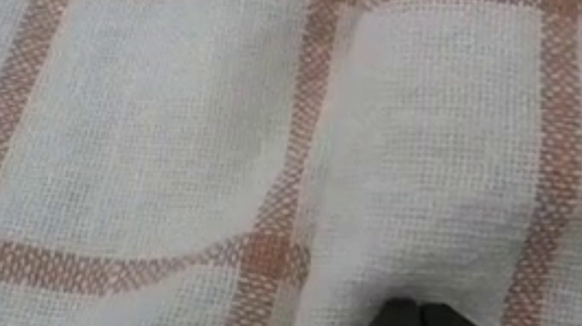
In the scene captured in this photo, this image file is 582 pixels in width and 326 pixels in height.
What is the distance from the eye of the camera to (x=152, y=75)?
0.423ft

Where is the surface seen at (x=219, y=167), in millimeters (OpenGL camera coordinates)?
(-12, -1, -121)

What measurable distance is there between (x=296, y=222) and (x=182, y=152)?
2.5 centimetres

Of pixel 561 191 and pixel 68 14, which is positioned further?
pixel 68 14

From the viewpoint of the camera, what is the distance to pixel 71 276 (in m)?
0.117

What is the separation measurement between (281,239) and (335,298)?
1.5cm

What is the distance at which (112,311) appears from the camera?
0.112 metres

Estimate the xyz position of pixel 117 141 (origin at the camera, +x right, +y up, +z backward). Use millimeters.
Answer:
(-30, 4, -125)

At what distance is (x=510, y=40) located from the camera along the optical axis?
10.7 centimetres

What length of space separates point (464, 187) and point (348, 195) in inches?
0.67

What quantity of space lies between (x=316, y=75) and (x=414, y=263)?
1.66 inches

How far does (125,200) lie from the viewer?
0.398 feet

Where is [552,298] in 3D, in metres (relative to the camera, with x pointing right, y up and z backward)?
(0.038, -0.020, -0.100)

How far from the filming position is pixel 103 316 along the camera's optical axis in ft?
0.368

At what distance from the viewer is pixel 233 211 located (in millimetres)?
116

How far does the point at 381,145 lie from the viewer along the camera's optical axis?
105 millimetres

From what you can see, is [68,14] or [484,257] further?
[68,14]

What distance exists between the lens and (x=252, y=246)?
110mm

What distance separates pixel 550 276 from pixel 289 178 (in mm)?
43

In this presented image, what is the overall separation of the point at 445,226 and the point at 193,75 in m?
0.053
